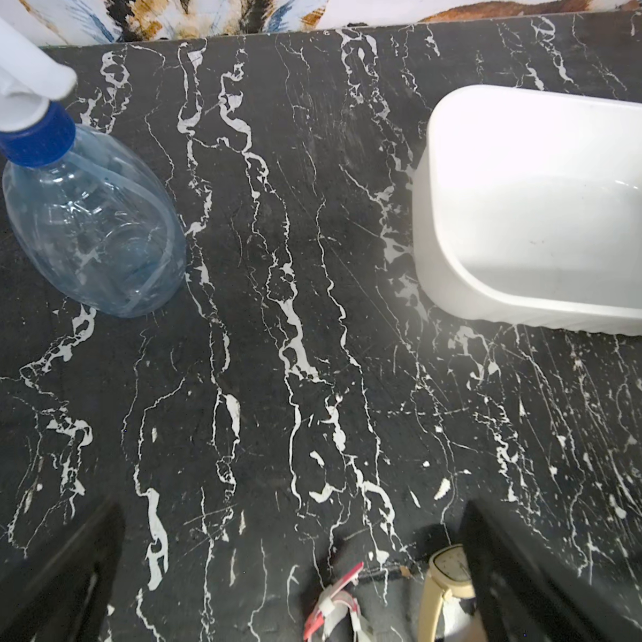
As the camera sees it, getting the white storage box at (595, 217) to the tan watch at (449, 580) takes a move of 0.17 metres left, 0.22 metres down and 0.10 metres back.
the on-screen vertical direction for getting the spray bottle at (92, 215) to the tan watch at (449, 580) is down
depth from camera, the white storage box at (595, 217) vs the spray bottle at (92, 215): farther
